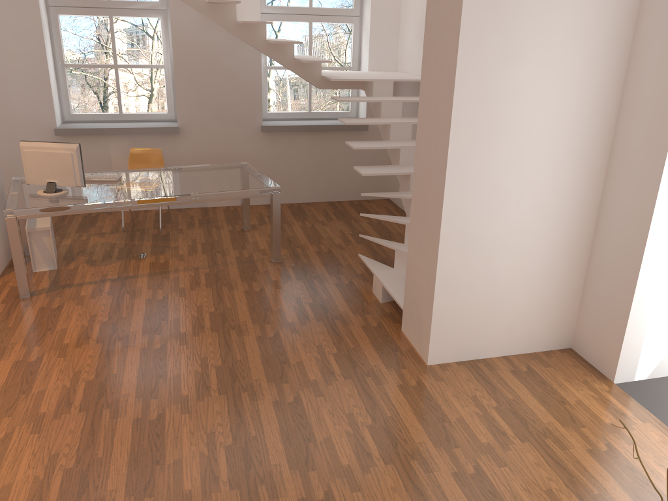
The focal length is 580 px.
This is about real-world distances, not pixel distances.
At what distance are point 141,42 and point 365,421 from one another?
22.8 feet

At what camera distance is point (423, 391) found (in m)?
3.63

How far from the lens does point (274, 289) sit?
4.99 m

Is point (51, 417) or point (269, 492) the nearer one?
point (269, 492)

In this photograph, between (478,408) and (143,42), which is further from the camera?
(143,42)

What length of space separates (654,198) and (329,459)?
7.76 feet

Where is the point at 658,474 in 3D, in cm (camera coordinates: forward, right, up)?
(300, 168, -116)

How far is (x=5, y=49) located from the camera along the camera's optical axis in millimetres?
6053

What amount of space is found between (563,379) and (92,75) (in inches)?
292

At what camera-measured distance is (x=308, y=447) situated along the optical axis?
3126 mm

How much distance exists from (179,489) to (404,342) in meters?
1.93

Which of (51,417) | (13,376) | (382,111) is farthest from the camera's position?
(382,111)

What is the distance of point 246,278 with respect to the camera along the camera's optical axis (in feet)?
17.0

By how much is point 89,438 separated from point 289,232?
140 inches

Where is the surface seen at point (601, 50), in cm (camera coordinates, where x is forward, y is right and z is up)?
(341, 158, 118)

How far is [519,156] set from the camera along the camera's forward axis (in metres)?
3.53

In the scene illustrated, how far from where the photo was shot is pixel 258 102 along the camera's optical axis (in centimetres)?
688

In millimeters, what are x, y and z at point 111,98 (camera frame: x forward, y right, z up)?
(8402, -3226, 2203)

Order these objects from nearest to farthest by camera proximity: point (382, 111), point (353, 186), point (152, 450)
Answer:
point (152, 450), point (382, 111), point (353, 186)

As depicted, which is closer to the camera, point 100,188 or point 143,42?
point 100,188

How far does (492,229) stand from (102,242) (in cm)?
406

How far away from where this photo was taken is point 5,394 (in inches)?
137

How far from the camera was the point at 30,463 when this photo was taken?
2.96 m
